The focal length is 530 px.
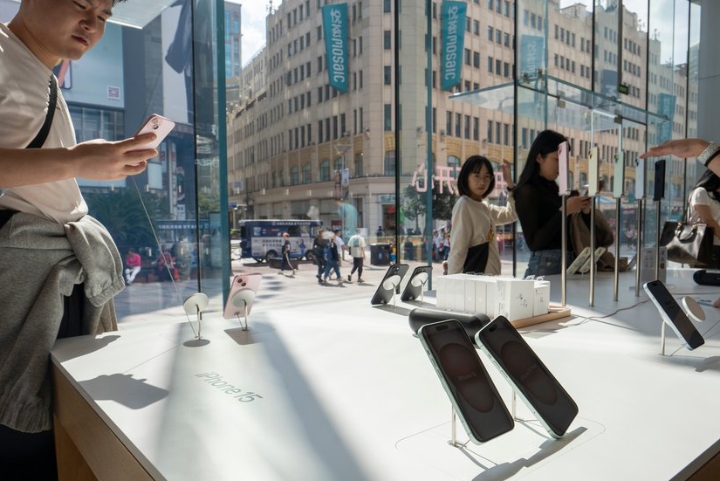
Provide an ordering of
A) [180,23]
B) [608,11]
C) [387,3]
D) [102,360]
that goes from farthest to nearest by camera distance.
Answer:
[387,3] > [608,11] > [180,23] > [102,360]

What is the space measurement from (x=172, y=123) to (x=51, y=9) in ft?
1.11

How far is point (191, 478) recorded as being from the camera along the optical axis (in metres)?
0.57

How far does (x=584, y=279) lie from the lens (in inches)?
94.0

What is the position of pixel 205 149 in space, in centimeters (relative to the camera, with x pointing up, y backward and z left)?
(39, -236, 67)

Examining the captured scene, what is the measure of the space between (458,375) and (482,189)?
254 cm

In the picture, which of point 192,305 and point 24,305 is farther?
point 192,305

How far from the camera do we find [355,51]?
20961 mm

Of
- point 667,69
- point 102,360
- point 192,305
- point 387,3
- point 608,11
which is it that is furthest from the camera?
point 387,3

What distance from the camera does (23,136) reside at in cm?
108

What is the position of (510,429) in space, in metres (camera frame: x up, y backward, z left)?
(-0.22, -0.61, -0.18)

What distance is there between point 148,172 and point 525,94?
2789 millimetres

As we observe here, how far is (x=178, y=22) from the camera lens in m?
2.43

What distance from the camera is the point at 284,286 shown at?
410 inches

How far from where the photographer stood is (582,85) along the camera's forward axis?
466cm

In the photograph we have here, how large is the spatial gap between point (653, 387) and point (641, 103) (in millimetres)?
6634

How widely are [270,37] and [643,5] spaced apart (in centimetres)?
1736

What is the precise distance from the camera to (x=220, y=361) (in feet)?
3.47

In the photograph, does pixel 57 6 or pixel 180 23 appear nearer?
pixel 57 6

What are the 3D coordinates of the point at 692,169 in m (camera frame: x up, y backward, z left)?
(1.00, -7.30, -4.71)

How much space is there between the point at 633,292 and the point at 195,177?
1880 millimetres

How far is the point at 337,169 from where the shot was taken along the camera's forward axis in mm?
21603
